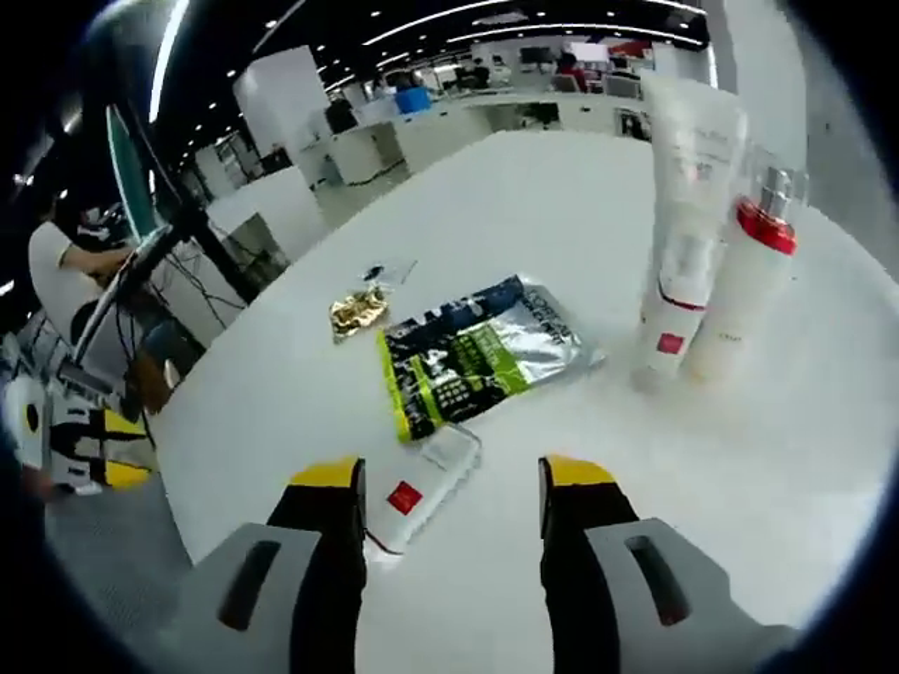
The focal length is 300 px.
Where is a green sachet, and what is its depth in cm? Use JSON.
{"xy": [475, 360], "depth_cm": 21.8}
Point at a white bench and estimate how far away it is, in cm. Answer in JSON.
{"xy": [281, 351], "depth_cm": 28.2}
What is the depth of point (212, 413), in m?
0.242
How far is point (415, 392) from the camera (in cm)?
21.1
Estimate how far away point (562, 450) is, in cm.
16.2
